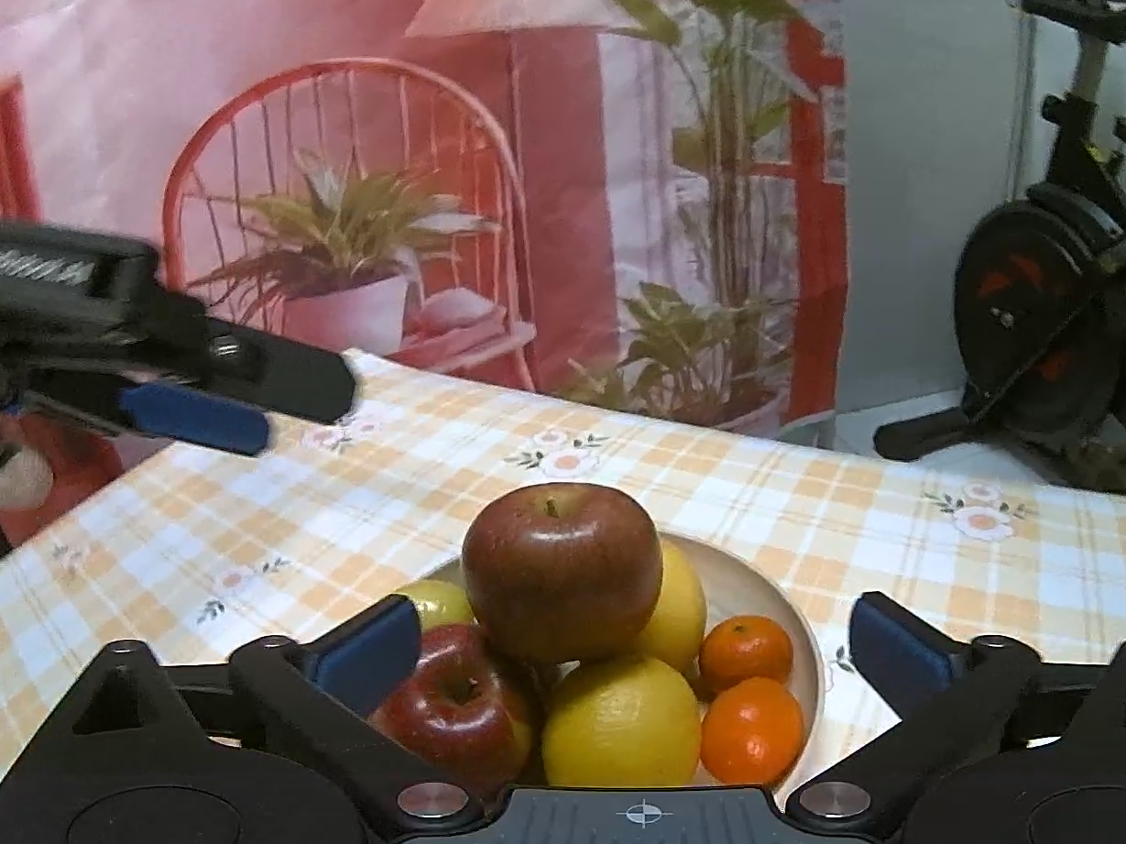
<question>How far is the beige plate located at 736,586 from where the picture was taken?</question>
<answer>Roughly 304 mm from the viewpoint.</answer>
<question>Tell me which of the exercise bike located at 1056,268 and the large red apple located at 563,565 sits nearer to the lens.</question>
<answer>Going with the large red apple.</answer>
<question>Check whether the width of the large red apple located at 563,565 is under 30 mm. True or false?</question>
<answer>false</answer>
